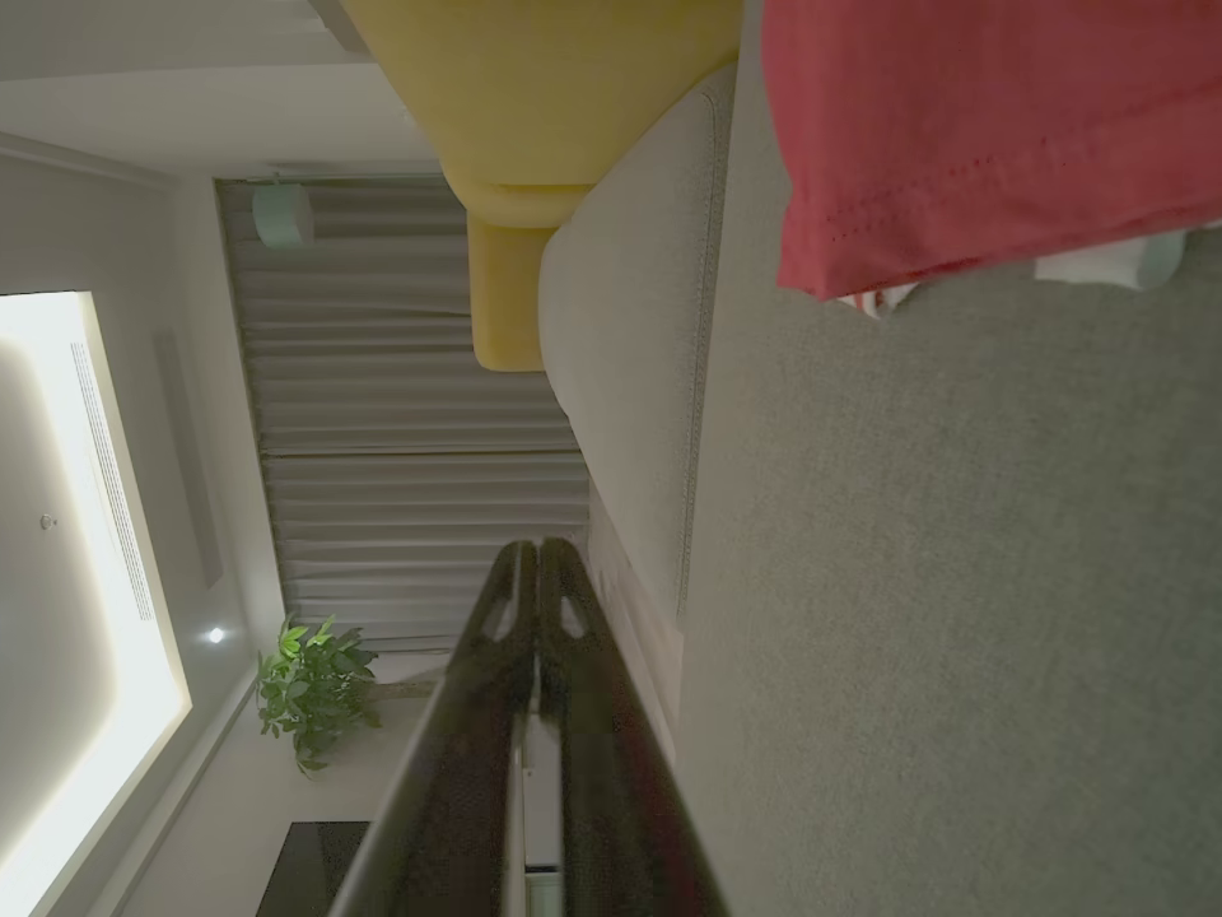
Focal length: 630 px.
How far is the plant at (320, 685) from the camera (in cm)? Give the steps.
True size ≈ 74.8 cm
Opposite edges: (262, 729), (368, 650)
Apparent size = sqrt((368 - 262)^2 + (729 - 650)^2) = 132 px
Depth = focal length * true size / apparent size = 630 * 74.8 / 132 = 357.0 cm
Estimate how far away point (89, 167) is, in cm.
253.8
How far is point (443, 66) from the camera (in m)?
0.62
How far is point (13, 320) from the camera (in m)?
2.48
